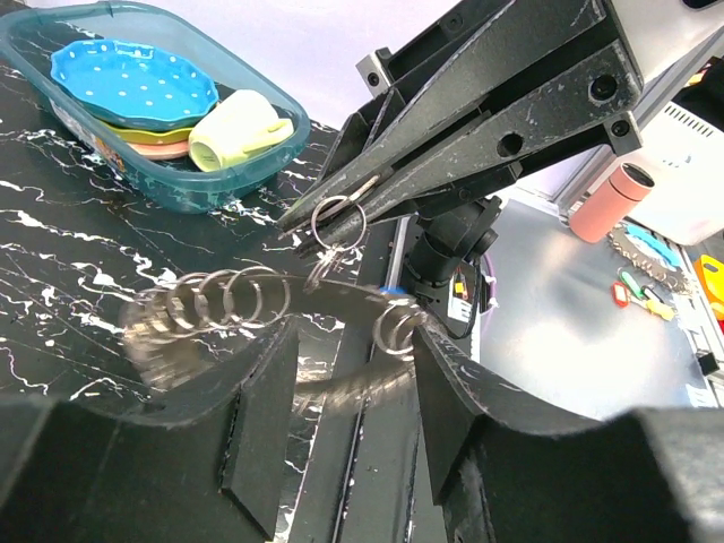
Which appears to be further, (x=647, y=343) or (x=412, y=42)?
(x=647, y=343)

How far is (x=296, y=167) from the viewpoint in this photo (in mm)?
655

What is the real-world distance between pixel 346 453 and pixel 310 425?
0.044 m

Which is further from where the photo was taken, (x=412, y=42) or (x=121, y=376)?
(x=121, y=376)

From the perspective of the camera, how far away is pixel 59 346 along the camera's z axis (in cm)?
39.4

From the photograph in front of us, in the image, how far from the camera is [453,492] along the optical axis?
0.303ft

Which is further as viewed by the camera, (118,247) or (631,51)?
(118,247)

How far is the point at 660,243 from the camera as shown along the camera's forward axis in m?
0.858

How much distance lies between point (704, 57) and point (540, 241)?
0.329 m

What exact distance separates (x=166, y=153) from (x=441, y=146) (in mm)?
515

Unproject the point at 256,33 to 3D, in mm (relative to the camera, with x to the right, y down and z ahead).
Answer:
(-175, -395, 713)

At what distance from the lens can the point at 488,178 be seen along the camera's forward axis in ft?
0.616

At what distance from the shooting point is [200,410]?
0.072 metres

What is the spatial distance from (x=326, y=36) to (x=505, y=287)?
48.2 centimetres

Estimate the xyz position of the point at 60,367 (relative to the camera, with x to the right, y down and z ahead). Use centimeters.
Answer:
(-26.7, 8.1, 38.4)

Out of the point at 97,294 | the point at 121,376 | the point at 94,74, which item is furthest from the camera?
the point at 94,74

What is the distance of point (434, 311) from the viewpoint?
22.05 inches

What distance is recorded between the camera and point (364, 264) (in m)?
0.579

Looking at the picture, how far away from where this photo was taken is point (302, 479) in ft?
1.292

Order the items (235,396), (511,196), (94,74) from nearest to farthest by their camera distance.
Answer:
1. (235,396)
2. (94,74)
3. (511,196)

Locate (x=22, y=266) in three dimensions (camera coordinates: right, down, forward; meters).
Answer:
(-0.336, -0.009, 0.429)

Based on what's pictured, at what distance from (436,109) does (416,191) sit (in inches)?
1.09

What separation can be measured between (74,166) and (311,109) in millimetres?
406
